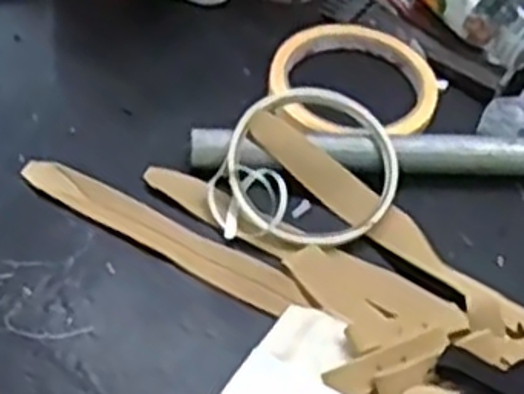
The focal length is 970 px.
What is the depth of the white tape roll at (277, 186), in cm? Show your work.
Edges: (208, 184), (398, 183)
Real size ≈ 9.6 cm
Size in pixels = √((398 − 208)² + (184 − 183)²) = 190 px
Depth = focal length × real size ÷ size in pixels = 970 × 9.6 ÷ 190 = 49.0 cm
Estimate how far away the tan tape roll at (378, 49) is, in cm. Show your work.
Edges: (267, 78), (439, 84)
Real size ≈ 9.6 cm
Size in pixels = √((439 − 267)² + (84 − 78)²) = 172 px
Depth = focal length × real size ÷ size in pixels = 970 × 9.6 ÷ 172 = 54.1 cm
